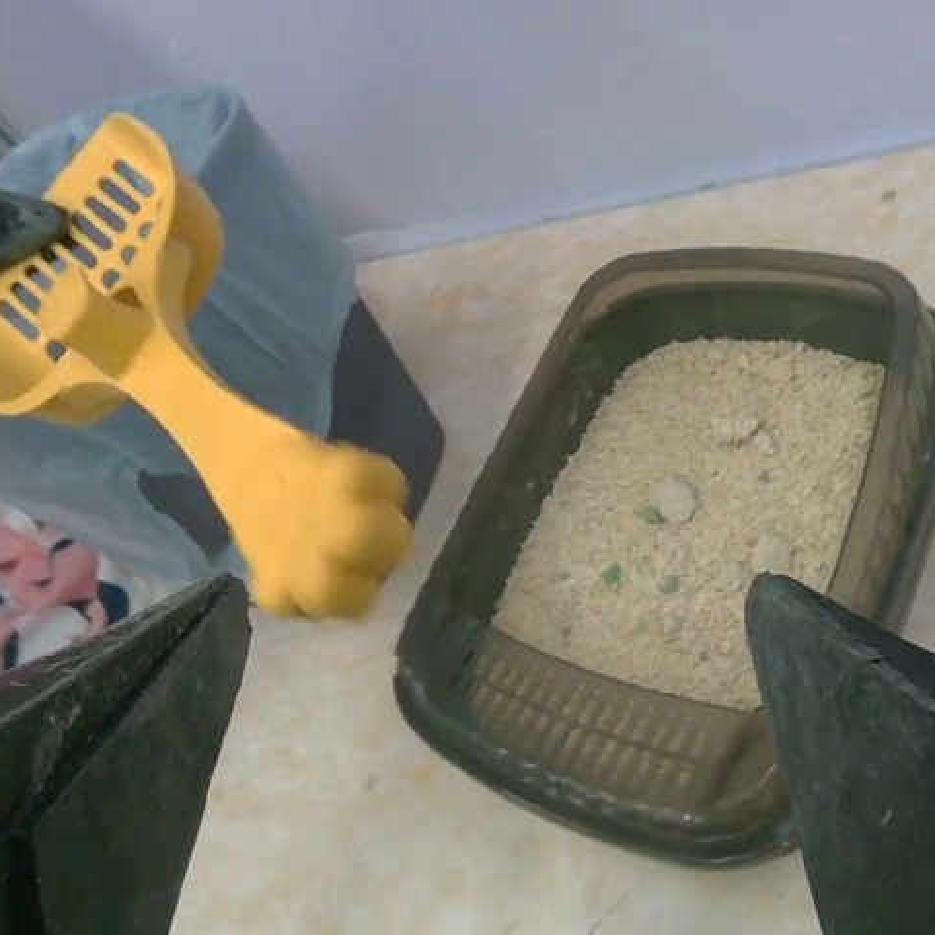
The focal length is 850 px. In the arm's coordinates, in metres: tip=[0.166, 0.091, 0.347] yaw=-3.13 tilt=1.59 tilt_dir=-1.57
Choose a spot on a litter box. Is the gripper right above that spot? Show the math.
Litter box: pixel (585, 750)
Spot straight below the gripper: below the picture
Error right in the picture ≈ -0.077 m
Error up in the picture ≈ 0.088 m
Picture right, in the arm's axes = (cos(yaw), sin(yaw)) = (cos(-3.13), sin(-3.13)) = (-1.000, -0.012)
Picture up, in the arm's axes = (-sin(yaw), cos(yaw)) = (0.012, -1.000)
Move = error right * picture right + error up * picture up = -0.077 * (-1.000, -0.012) + 0.088 * (0.012, -1.000) = (0.078, -0.087) m
Goal = tip + move = (0.166, 0.091) + (0.078, -0.087) = (0.244, 0.004) m
Distance to move = sqrt(0.078^2 + (-0.087)^2) = 0.117 m
Lined up (within 0.02 m)? 0.117 >= 0.02, so no
